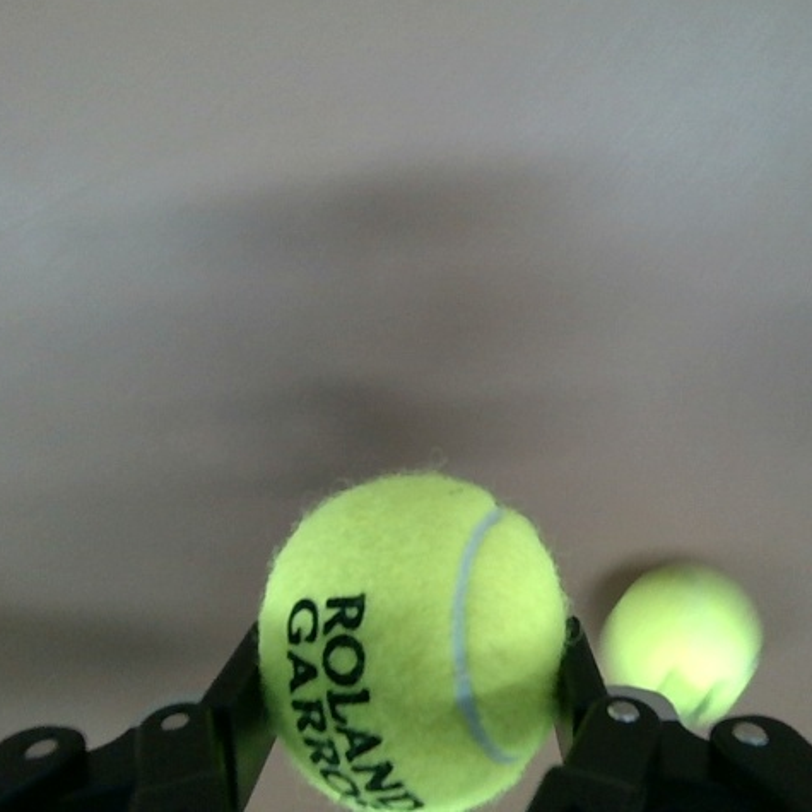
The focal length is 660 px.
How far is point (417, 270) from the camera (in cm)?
30.3
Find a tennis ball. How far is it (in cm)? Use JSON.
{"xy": [412, 616], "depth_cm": 11.3}
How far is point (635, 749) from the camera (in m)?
0.102
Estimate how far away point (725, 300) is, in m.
0.293
